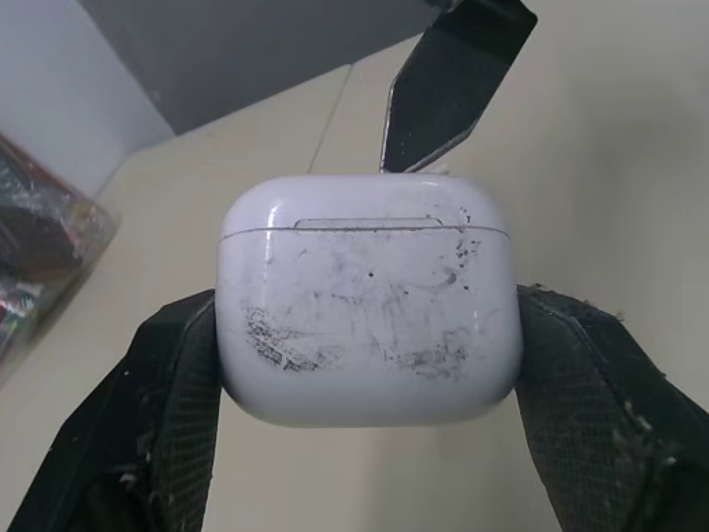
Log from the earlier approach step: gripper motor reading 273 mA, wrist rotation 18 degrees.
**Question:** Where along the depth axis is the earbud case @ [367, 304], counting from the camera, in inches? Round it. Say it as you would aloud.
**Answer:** Three inches

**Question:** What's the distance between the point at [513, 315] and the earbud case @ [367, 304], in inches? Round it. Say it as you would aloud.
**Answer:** One inch

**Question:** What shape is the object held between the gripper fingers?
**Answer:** A rounded rectangle

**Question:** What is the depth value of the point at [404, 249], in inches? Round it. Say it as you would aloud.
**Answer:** Three inches

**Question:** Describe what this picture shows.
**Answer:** Two dark gripper fingers hold a scuffed white case above a pale surface, with a dark pointed piece behind it and a shiny clear package at the left.

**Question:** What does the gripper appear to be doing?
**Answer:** Gripping a small white case

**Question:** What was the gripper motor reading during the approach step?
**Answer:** The gripper motor reading was 273 mA.

